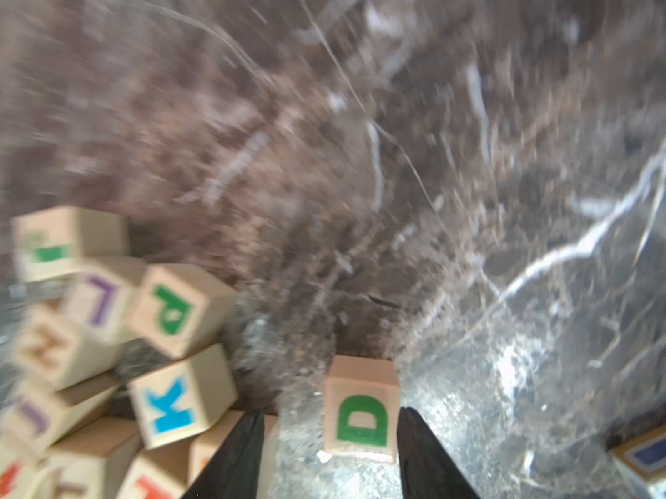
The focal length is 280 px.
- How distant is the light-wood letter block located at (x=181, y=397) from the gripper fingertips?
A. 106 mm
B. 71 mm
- B. 71 mm
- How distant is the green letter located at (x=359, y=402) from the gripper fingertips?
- 22 mm
